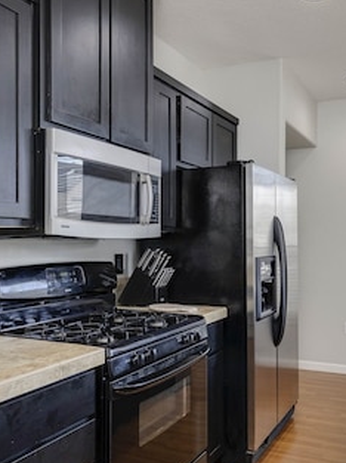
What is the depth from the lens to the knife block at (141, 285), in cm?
277.7
